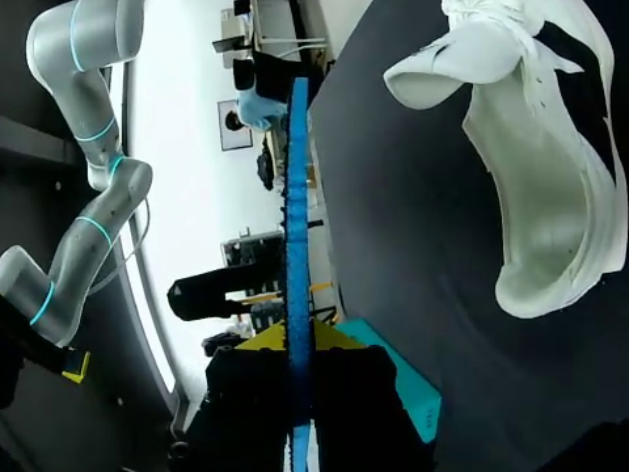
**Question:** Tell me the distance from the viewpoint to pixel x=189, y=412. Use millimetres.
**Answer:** I'd say 3062 millimetres.

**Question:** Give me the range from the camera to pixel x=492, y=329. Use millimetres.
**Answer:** Approximately 274 millimetres.

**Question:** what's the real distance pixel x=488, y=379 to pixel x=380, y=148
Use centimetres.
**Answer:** That's roughly 42.0 centimetres.

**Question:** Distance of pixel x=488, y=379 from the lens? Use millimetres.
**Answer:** About 277 millimetres from the camera.

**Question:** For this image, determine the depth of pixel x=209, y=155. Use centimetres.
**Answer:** I'd estimate 294.8 centimetres.

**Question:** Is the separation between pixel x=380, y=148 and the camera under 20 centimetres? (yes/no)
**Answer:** no

